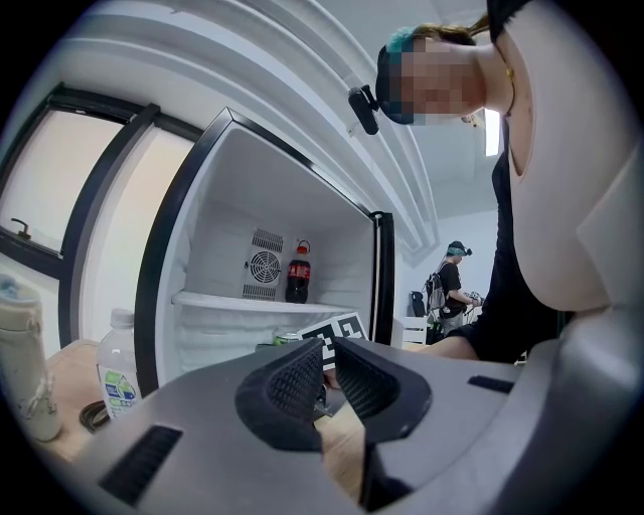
Which of the spot at pixel (364, 320) and the spot at pixel (413, 159) is at the greater distance from the camera? Tell me briefly.
Answer: The spot at pixel (413, 159), I'd say.
Which of the spot at pixel (413, 308) and the spot at pixel (420, 277) is at the greater distance from the camera? Tell me briefly.
Answer: The spot at pixel (420, 277), I'd say.
Which of the spot at pixel (371, 146) and the spot at pixel (398, 275) is at the greater distance from the camera? Tell me briefly.
Answer: The spot at pixel (398, 275), I'd say.
Give me the range from the camera to the spot at pixel (367, 205). Tell me briefly.
Answer: 1.39 metres from the camera.
how far is it the spot at pixel (413, 308) to the spot at pixel (371, 146)
Tell me briefly.
Answer: ~2.18 metres
I want to know how far the spot at pixel (398, 275) is from the spot at pixel (420, 277). Tell me briefly.
Answer: 0.88 metres
